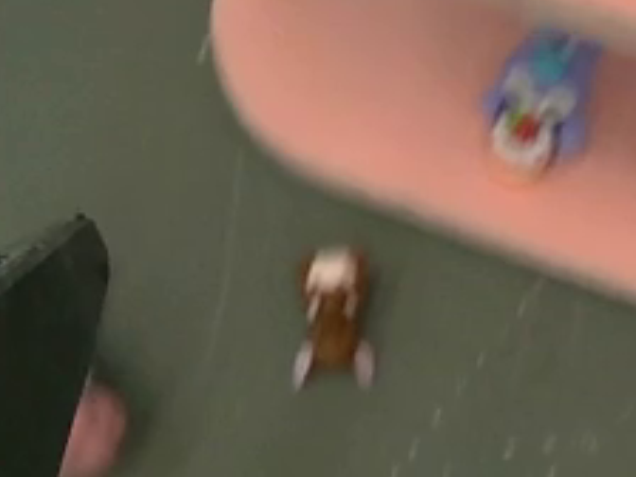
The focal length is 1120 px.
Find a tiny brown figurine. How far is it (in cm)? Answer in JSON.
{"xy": [333, 313], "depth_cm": 44.0}
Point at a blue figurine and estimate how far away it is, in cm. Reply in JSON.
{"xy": [532, 106], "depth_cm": 44.3}
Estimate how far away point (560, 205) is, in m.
0.462
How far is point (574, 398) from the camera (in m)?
0.449
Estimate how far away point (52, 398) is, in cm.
13.0
